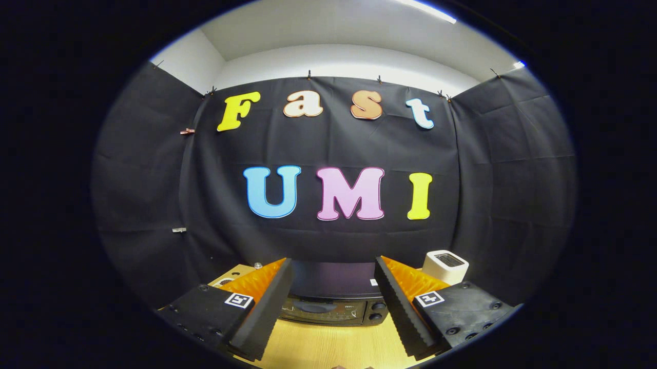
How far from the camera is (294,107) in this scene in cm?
90.2

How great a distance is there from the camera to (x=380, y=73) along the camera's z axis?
96.2 cm

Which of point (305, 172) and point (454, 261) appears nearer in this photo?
point (454, 261)

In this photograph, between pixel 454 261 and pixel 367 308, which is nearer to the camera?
pixel 367 308

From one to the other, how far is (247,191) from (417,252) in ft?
3.54

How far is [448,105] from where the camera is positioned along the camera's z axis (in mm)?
953

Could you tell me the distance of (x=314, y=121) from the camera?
0.90 metres

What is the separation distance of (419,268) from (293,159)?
3.542 feet

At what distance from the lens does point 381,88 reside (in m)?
0.94

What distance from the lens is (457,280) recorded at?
1.337ft

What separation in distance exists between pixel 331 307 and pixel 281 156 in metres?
0.83

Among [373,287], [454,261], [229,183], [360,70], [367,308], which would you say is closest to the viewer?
[367,308]

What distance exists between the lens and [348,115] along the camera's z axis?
912 millimetres

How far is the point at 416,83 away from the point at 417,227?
127.3 cm

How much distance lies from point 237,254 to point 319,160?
804mm

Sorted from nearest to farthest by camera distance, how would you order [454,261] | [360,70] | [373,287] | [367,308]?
[367,308]
[373,287]
[454,261]
[360,70]

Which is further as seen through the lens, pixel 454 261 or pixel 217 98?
pixel 217 98

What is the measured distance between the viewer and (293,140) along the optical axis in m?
0.89

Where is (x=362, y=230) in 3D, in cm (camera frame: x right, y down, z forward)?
(15.4, 24.3, 86.8)

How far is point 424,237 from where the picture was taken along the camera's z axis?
2.903ft

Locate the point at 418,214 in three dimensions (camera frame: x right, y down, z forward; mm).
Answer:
(496, 157, 894)

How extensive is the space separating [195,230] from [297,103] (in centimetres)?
114.2

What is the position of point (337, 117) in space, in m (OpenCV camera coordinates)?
(0.022, -0.498, 0.903)
